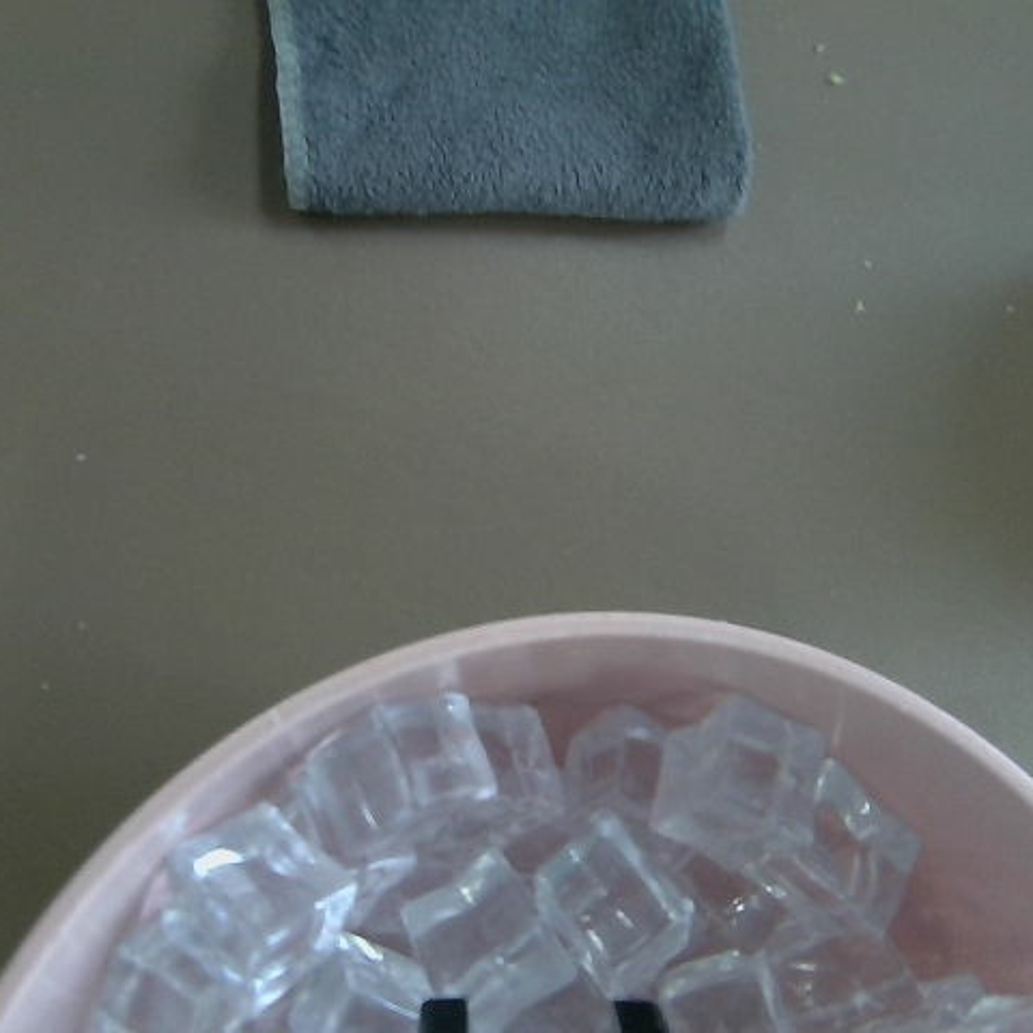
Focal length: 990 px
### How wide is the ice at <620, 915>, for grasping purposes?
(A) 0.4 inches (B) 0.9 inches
B

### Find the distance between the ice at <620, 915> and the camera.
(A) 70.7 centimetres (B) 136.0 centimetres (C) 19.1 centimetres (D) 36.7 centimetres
C

